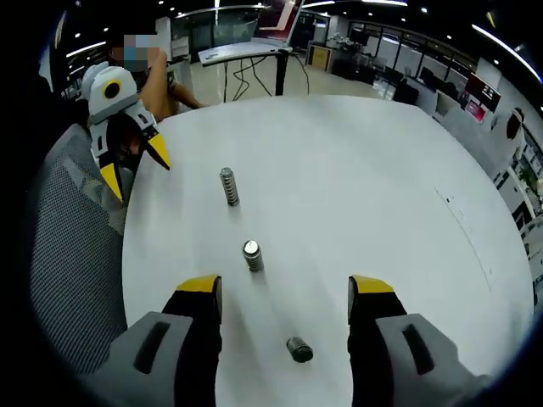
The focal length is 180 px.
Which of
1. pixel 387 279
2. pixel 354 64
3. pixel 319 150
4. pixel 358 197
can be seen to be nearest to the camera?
pixel 387 279

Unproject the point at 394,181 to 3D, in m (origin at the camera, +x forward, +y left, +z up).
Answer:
(0.285, -0.216, 0.038)

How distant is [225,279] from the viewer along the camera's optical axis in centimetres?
17.6

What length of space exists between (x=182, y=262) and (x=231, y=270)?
6.1 centimetres

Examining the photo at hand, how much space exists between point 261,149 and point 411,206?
0.935 ft

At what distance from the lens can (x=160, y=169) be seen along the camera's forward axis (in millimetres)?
276

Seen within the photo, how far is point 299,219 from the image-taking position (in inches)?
8.95

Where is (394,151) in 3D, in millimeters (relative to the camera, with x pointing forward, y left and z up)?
(349, -276, 119)

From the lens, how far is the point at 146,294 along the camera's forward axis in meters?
0.149

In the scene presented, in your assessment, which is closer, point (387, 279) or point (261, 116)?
point (387, 279)

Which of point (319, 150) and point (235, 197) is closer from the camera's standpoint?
point (235, 197)

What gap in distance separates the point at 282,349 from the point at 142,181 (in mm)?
336

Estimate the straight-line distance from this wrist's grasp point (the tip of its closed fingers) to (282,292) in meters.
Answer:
0.056

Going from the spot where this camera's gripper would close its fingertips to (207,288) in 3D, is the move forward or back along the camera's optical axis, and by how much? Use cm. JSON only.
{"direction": "back", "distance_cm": 4.1}

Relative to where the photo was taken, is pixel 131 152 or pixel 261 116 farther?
pixel 261 116

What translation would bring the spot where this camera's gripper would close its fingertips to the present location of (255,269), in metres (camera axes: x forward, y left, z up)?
(0.051, 0.027, -0.008)

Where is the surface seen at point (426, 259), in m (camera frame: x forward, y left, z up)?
(0.189, -0.220, -0.086)

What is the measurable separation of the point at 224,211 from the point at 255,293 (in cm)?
11.3

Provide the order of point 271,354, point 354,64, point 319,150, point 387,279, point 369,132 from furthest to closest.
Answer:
point 354,64 → point 369,132 → point 319,150 → point 387,279 → point 271,354

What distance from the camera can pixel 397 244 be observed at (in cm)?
20.6

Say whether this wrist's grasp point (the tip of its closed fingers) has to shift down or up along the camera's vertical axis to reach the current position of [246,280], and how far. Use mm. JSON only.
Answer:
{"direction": "down", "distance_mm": 22}

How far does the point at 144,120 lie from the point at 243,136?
19.7 cm

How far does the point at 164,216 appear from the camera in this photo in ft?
0.714

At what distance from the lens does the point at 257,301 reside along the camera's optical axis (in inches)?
6.43

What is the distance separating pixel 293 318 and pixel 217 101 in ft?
8.058

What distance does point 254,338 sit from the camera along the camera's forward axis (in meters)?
0.138

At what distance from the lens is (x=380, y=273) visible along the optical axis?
0.182m
